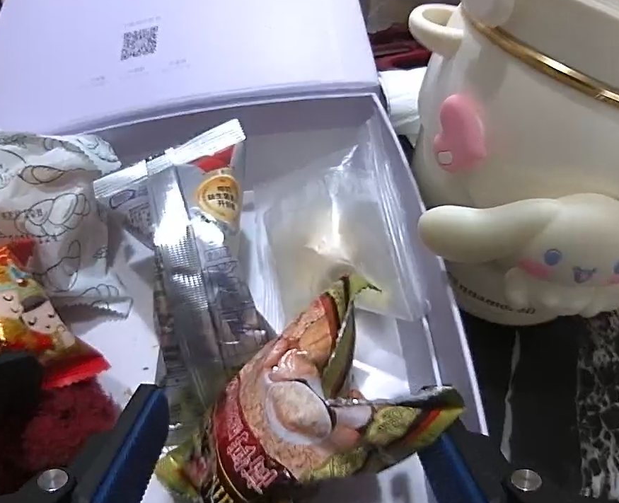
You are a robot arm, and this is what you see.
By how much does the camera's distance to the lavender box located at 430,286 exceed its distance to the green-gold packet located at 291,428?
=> 4.2 cm
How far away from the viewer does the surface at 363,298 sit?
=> 16.3 cm
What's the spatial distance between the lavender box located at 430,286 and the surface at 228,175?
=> 8.2 cm
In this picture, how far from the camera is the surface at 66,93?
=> 18.2 cm
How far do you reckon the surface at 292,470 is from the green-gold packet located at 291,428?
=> 1.0 cm
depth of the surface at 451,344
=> 12.2 cm
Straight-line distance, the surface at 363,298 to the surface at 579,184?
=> 8.9 cm
